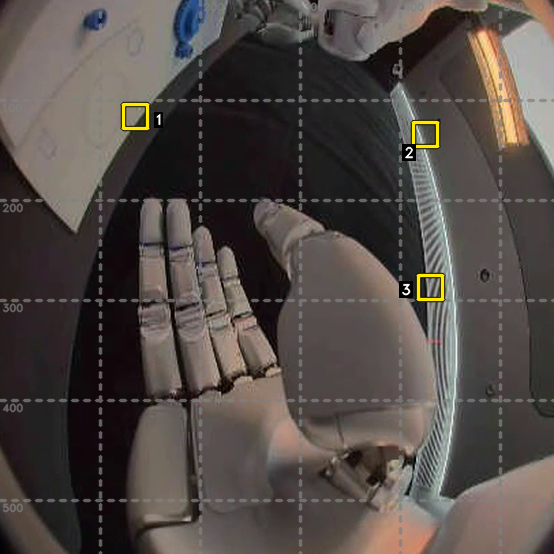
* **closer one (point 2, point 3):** Point 3.
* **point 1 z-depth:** 16 centimetres.
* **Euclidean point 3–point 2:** 145 centimetres.
